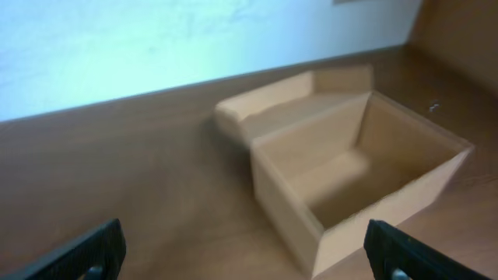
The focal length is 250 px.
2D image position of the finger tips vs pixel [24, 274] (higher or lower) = higher
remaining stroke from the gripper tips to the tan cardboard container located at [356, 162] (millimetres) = 271
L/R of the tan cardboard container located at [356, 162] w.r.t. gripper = right
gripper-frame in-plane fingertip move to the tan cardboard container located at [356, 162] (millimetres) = 169 right, 126 down
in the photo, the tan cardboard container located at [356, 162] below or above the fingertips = above
